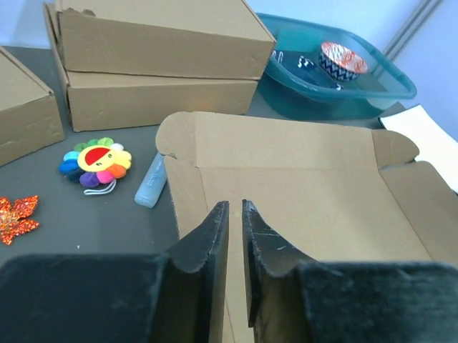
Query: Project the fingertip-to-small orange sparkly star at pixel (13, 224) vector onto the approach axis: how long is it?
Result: 3.9 cm.
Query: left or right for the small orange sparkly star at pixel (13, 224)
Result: Left.
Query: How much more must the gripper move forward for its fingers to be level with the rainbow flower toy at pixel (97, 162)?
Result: 11.7 cm.
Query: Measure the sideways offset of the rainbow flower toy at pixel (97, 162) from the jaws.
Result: Left: 14.7 cm.
